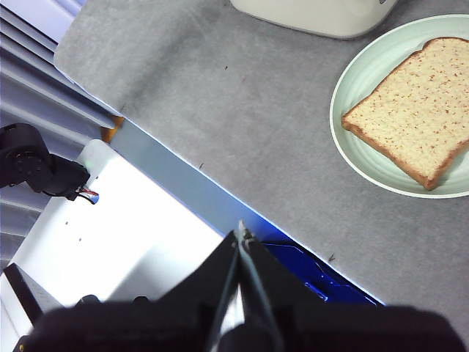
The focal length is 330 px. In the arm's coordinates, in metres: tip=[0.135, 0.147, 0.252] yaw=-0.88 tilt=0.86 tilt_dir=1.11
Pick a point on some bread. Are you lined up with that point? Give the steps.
Bread: at (417, 103)
Where the gripper would land if lowered straight down: (341, 285)
Offset right in the image ≈ 0.098 m
Offset up in the image ≈ 0.171 m
Image right, in the arm's axes = (cos(yaw), sin(yaw)) = (cos(-0.88), sin(-0.88)) = (0.637, -0.771)
Image up, in the arm's axes = (-sin(yaw), cos(yaw)) = (0.771, 0.637)
Move = offset right × image right + offset up × image up = 0.098 × (0.637, -0.771) + 0.171 × (0.771, 0.637) = (0.194, 0.033) m
Goal = tip + move = (0.135, 0.147) + (0.194, 0.033) = (0.329, 0.180) m
Distance to move = √(0.194² + 0.033²) = 0.197 m
Lined up (within 0.02 m)? 0.197 ≥ 0.02, so no
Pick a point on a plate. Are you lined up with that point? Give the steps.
Plate: at (366, 67)
Where the gripper would land if lowered straight down: (341, 285)
Offset right in the image ≈ 0.057 m
Offset up in the image ≈ 0.233 m
Image right, in the arm's axes = (cos(yaw), sin(yaw)) = (cos(-0.88), sin(-0.88)) = (0.637, -0.771)
Image up, in the arm's axes = (-sin(yaw), cos(yaw)) = (0.771, 0.637)
Move = offset right × image right + offset up × image up = 0.057 × (0.637, -0.771) + 0.233 × (0.771, 0.637) = (0.216, 0.104) m
Goal = tip + move = (0.135, 0.147) + (0.216, 0.104) = (0.351, 0.251) m
Distance to move = √(0.216² + 0.104²) = 0.240 m
Lined up (within 0.02 m)? 0.240 ≥ 0.02, so no
